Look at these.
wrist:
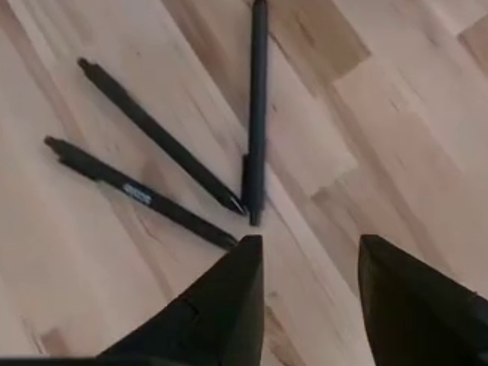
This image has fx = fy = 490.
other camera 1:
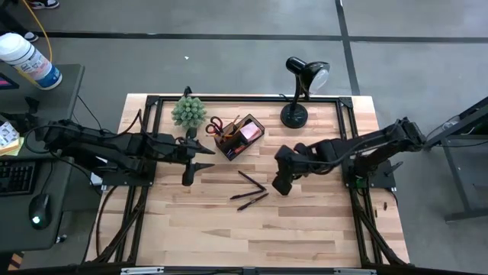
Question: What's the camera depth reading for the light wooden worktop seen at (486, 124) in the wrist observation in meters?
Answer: 0.262

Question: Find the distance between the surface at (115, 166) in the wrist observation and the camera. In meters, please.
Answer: 0.303

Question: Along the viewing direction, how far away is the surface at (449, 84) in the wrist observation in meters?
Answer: 0.268

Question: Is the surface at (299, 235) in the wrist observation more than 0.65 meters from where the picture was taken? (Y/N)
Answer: N

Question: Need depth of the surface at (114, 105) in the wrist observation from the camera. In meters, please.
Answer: 0.308

